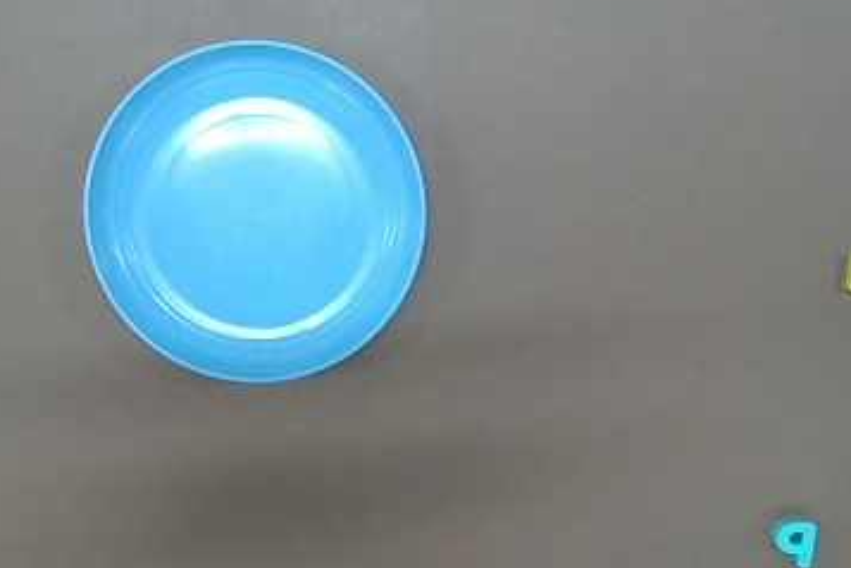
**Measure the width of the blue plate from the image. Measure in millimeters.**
199 mm

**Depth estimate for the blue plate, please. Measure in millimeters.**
550 mm

